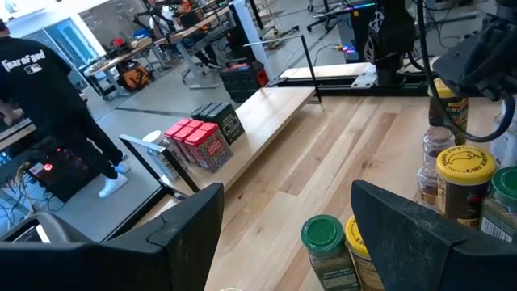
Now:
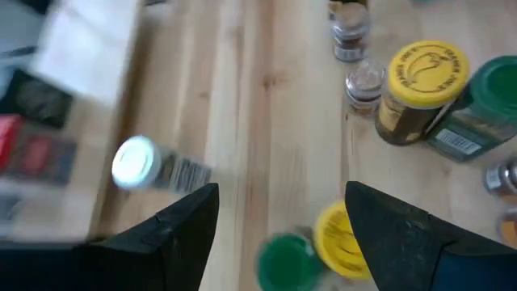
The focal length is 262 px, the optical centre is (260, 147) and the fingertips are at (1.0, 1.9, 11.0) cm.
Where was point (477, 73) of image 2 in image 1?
[497, 172]
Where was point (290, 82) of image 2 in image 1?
[382, 168]
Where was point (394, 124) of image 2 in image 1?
[444, 203]
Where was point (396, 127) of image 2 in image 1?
[445, 206]
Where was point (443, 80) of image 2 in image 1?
[472, 167]
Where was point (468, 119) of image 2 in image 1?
[493, 204]
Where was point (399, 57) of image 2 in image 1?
[447, 150]
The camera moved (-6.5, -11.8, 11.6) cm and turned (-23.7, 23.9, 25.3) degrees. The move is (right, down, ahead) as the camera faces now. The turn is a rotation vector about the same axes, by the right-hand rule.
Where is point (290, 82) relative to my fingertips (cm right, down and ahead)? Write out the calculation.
Same point in image 1: (382, 168)
Lens distortion: small
Without the rotation = (382, 168) rotated by (23.7, -23.9, -25.3) degrees = (245, 30)
Shift in y = 30 - 82 = -52 px
Pixels from centre = 30 - 147 = -117 px
Depth = (focal length · move down - pixels from centre · move ahead) / shift = (262 · (-11.8) - (-117) · 11.6) / (-52) = (-3091.6 - (-1357.2)) / (-52) = -1734.4 / (-52) = 33.4 cm
Right of the camera = (x - centre x) · depth / focal length = (290 - 260) · 33.4 / 262 = 3.8 cm
Down from the camera = (y - centre y) · depth / focal length = (82 - 147) · 33.4 / 262 = -8.3 cm
Offset = (right, down, depth) - fingertips = (3.8, -8.3, 33.4) - (1.0, 1.9, 11.0) = (2.8, -10.2, 22.4) cm
Between the fingers? no
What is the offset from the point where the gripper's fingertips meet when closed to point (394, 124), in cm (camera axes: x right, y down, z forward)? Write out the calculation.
Same point in image 1: (444, 203)
Lens distortion: small
Without the rotation = (444, 203) rotated by (23.7, -23.9, -25.3) degrees = (301, 43)
Shift in x = 301 - 394 = -93 px
Pixels from centre = 301 - 260 = 41 px
Depth = (focal length · move right - pixels from centre · move ahead) / shift = (262 · (-6.5) - 41 · 11.6) / (-93) = (-1703 - 475.6) / (-93) = -2178.6 / (-93) = 23.4 cm
Right of the camera = (x - centre x) · depth / focal length = (394 - 260) · 23.4 / 262 = 12.0 cm
Down from the camera = (y - centre y) · depth / focal length = (124 - 147) · 23.4 / 262 = -2.1 cm
Offset = (right, down, depth) - fingertips = (12.0, -2.1, 23.4) - (1.0, 1.9, 11.0) = (11.0, -4.0, 12.4) cm
Between the fingers? no
